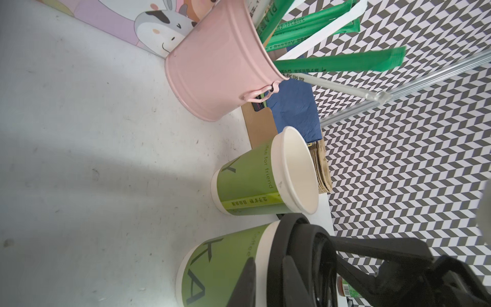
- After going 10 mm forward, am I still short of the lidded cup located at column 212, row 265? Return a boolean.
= True
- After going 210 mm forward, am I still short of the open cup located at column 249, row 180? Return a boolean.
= False
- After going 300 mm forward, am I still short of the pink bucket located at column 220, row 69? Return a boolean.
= False
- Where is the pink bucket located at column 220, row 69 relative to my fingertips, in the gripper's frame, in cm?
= 4.1 to the left, 9.0 up, 14.0 forward
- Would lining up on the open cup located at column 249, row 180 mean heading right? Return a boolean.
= False
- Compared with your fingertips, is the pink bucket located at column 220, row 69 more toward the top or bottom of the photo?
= Top
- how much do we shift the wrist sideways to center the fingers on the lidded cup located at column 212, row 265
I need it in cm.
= 3.9 to the left
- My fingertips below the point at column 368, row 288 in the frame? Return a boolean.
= False
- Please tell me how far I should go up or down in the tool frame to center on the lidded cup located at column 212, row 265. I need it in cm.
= 4.4 down
